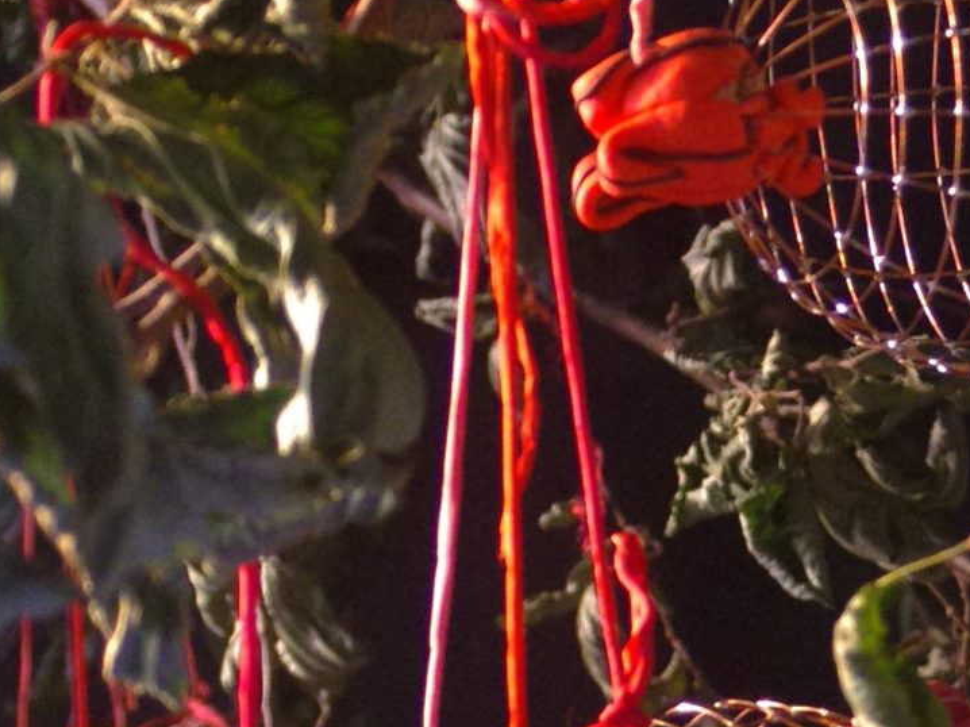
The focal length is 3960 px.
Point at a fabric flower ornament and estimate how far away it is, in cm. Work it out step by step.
Location: (691, 130)
Endpoints: (592, 145), (820, 115)
Apparent size = sqrt((820 - 592)^2 + (145 - 115)^2) = 230 px
Real size: about 3.2 cm
Distance from the camera = focal length * real size / apparent size = 3960 * 3.2 / 230 = 55.1 cm
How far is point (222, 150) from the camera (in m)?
0.452
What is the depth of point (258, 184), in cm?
45.2
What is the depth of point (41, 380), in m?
0.402
